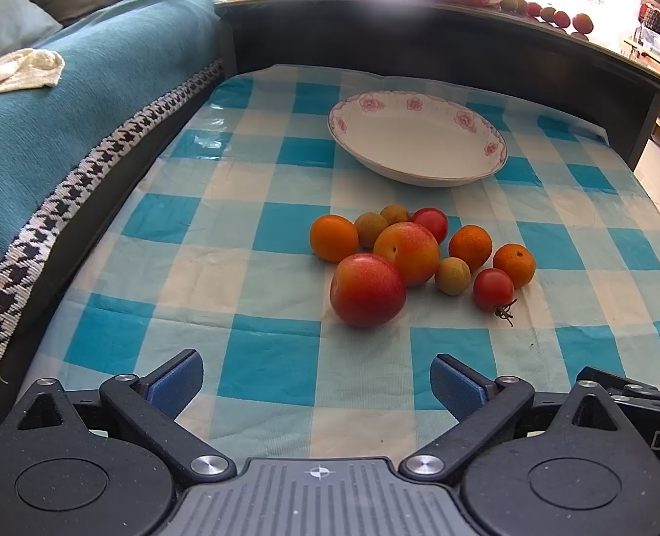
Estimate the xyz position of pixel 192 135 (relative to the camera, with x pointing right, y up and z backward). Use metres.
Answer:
(-0.153, 0.149, -0.369)

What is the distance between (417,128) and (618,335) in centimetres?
30.1

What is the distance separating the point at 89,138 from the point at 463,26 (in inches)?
16.41

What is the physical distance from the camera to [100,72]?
0.815 feet

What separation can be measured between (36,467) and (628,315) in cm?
35.6

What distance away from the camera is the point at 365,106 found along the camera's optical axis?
39.1cm

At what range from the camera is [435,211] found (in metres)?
0.270

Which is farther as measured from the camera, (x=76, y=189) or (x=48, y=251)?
(x=76, y=189)

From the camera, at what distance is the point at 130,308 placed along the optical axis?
226mm

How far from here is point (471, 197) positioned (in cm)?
32.4

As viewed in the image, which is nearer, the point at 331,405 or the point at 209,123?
the point at 331,405

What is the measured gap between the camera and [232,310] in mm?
234

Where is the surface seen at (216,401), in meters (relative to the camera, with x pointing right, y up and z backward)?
(-0.065, -0.077, -0.193)

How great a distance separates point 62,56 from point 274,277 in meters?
0.291

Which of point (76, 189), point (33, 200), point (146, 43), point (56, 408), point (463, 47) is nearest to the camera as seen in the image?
point (56, 408)

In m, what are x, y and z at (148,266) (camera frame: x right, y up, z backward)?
(-0.137, 0.002, -0.252)

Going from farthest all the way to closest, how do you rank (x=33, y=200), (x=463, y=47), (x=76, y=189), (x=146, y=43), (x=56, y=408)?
(x=463, y=47), (x=146, y=43), (x=76, y=189), (x=33, y=200), (x=56, y=408)

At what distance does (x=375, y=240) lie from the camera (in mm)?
267

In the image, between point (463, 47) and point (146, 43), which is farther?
point (463, 47)

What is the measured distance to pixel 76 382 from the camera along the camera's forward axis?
184mm

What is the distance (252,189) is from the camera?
318 millimetres

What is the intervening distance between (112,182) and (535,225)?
1.261ft

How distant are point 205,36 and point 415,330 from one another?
473 mm
